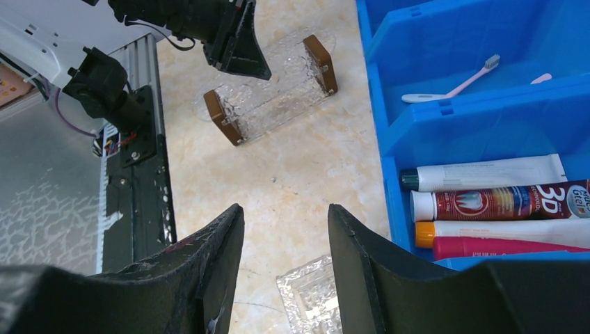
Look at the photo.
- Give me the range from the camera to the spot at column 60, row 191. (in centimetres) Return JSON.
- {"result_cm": 55.3}
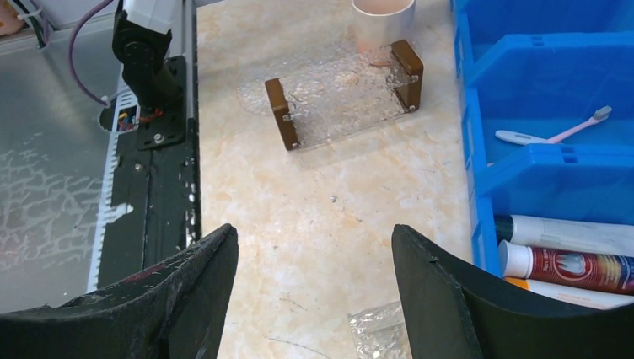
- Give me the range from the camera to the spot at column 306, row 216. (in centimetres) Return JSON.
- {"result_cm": 43.5}
